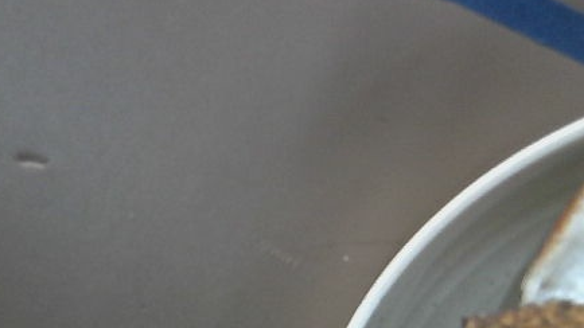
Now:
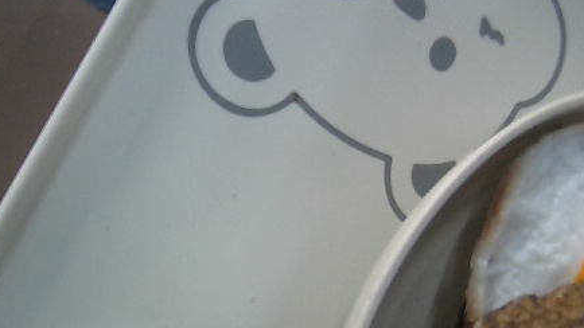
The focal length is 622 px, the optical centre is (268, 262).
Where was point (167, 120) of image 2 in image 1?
out of view
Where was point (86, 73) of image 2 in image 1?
out of view
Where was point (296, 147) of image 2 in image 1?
out of view
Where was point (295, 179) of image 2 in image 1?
out of view
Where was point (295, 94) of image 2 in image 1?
out of view
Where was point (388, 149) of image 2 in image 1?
out of view
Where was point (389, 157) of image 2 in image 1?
out of view
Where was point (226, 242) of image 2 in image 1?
out of view
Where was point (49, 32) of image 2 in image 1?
out of view
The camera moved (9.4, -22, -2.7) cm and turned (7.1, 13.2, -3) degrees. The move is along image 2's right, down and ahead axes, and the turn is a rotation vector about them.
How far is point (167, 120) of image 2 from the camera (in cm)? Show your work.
Match in image 1: out of view, so can't triangulate
Depth ≈ 17.4 cm
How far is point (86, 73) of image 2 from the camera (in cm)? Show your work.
Match in image 1: out of view, so can't triangulate
Depth ≈ 16.3 cm
